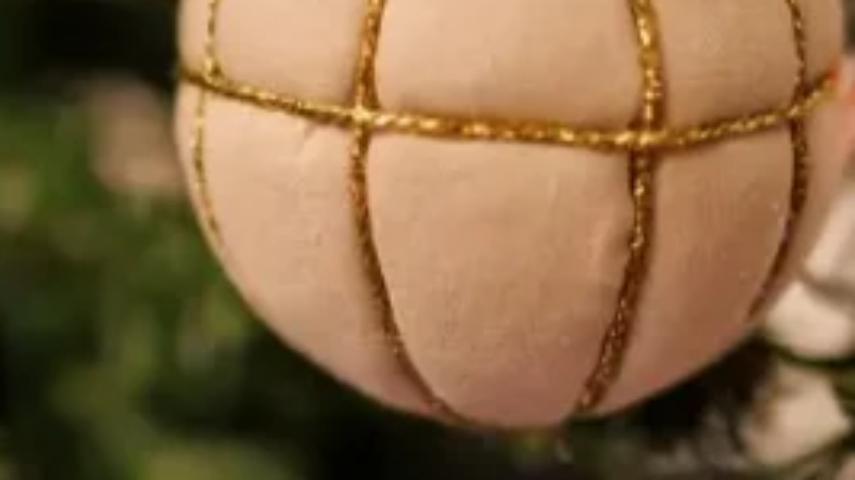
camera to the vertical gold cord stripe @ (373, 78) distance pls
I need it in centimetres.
Around 27.5 centimetres.
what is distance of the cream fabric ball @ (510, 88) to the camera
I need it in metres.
Close to 0.272 metres.
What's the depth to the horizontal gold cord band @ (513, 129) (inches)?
10.7 inches.
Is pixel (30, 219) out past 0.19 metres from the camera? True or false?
true
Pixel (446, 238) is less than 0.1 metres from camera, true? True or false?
false
